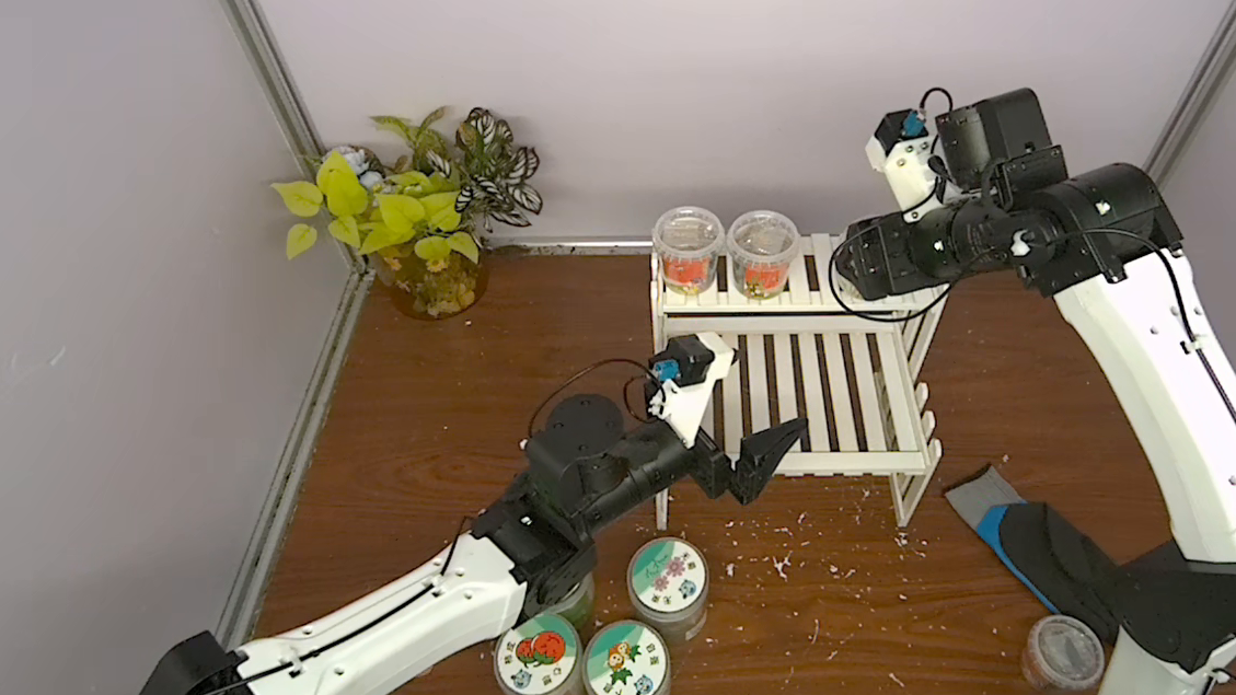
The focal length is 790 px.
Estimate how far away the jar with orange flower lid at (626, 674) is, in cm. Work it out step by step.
Physical size ≈ 8.5 cm
Edge pixels: (581, 674), (670, 674)
Size in pixels = 670 - 581 = 89 px
Depth = focal length · physical size / size in pixels = 790 · 8.5 / 89 = 75.4 cm
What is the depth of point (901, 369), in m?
0.916
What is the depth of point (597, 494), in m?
0.601
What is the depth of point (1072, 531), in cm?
91.9
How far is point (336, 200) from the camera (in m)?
0.969
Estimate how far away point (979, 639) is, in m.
0.863
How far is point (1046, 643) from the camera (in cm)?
79.6
